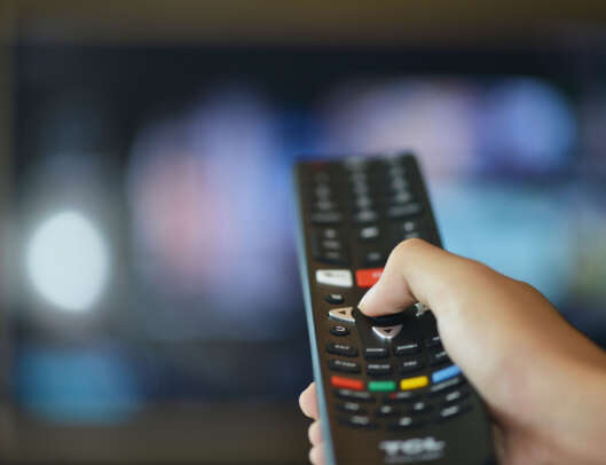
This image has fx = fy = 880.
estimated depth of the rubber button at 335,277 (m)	0.29
